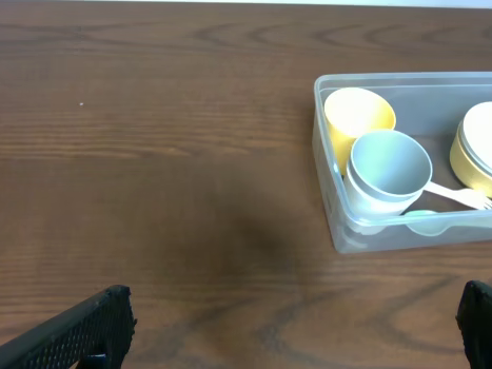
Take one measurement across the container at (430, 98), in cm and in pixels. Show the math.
True span: about 19.8 cm
Edge pixels: (463, 73), (474, 240)
Span in pixels = sqrt((474 - 463)^2 + (240 - 73)^2) = 167 px
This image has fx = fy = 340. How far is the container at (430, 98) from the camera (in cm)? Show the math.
Depth = focal length * true span / span in pixels = 340 * 19.8 / 167 = 40.3 cm
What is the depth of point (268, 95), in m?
0.50
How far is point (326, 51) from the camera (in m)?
0.57
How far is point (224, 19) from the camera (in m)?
0.59
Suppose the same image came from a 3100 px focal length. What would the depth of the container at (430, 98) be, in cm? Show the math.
Depth = focal length * true span / span in pixels = 3100 * 19.8 / 167 = 367.5 cm
